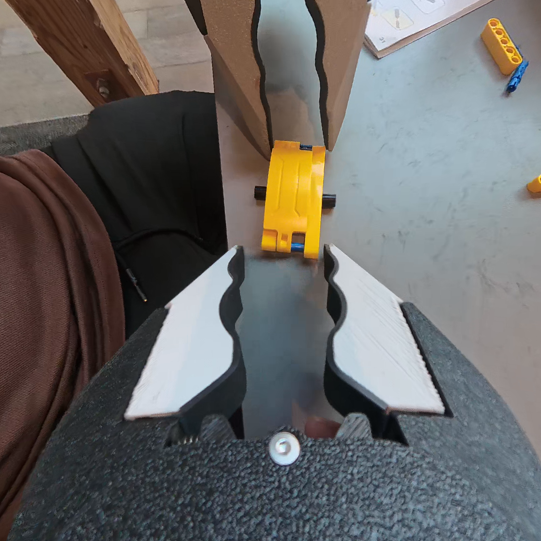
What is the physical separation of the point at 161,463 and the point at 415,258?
0.489ft

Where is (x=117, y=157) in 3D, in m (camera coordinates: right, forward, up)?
(-0.161, 0.299, 0.120)

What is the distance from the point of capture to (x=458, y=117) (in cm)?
16.9

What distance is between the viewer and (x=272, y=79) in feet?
0.618

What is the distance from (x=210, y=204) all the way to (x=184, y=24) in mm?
1288

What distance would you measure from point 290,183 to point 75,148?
0.274m

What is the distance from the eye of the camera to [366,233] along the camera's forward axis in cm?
15.5

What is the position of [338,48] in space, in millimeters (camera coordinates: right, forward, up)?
(33, 129, 106)

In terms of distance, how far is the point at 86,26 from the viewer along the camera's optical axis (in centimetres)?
73.6

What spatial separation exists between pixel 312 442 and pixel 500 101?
0.233m

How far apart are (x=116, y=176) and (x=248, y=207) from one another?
199 mm

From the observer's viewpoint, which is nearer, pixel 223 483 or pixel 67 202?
pixel 223 483

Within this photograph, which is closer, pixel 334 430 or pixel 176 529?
pixel 176 529

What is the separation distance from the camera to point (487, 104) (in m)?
0.169

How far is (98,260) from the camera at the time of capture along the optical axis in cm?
24.5

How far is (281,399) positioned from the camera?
0.451 feet

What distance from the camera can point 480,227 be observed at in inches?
5.89

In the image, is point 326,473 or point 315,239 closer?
point 326,473

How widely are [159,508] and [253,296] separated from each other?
11.1 cm

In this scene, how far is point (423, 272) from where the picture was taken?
0.481 feet

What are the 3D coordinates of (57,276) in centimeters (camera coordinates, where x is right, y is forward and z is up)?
(-15.7, 21.0, -0.5)

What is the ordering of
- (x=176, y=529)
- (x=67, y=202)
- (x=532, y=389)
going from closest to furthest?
(x=176, y=529), (x=532, y=389), (x=67, y=202)

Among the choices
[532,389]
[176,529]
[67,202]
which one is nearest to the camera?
[176,529]
